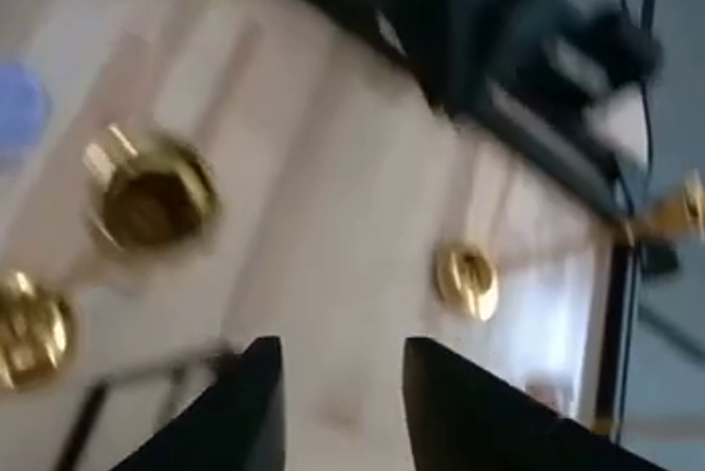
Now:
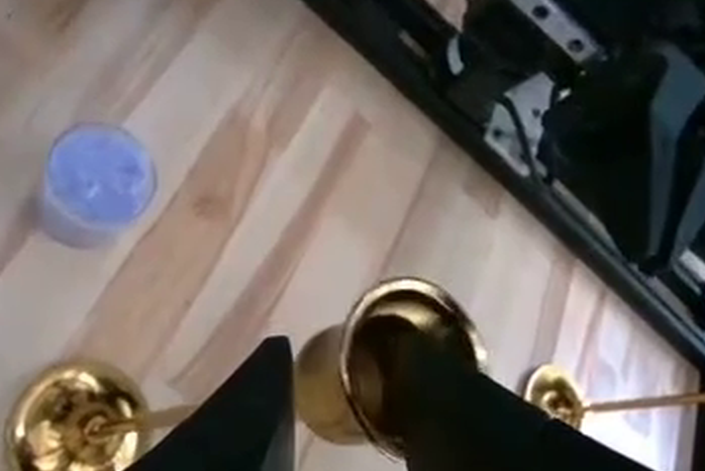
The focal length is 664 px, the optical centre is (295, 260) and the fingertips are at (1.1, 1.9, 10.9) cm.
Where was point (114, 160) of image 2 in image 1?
[9, 92]
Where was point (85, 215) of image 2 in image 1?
out of view
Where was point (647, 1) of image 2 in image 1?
out of view
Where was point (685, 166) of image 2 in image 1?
[486, 21]
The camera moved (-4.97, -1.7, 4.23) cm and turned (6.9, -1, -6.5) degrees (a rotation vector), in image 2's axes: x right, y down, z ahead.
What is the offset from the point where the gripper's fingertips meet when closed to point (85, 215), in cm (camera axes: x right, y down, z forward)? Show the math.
Match in image 1: out of view, so can't triangulate
Depth ≈ 30.2 cm
Right of the camera = (x - centre x) × depth / focal length = (85 - 295) × 30.2 / 664 = -9.6 cm
Down from the camera = (y - centre y) × depth / focal length = (215 - 260) × 30.2 / 664 = -2.0 cm
From the fingertips = (right, down, depth) - fingertips = (-9.6, -2.0, 30.2) - (1.1, 1.9, 10.9) = (-10.7, -3.9, 19.3) cm
Is that point where the fingertips would close? no
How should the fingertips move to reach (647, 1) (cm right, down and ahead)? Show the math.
Match in image 1: out of view, so can't triangulate
Depth ≈ 27.4 cm
Right of the camera ≈ 14.7 cm
Down from the camera ≈ -10.8 cm
From the fingertips = (right, down, depth) - fingertips = (14.7, -10.8, 27.4) - (1.1, 1.9, 10.9) = (13.6, -12.7, 16.5) cm
Is that point where the fingertips would close? no
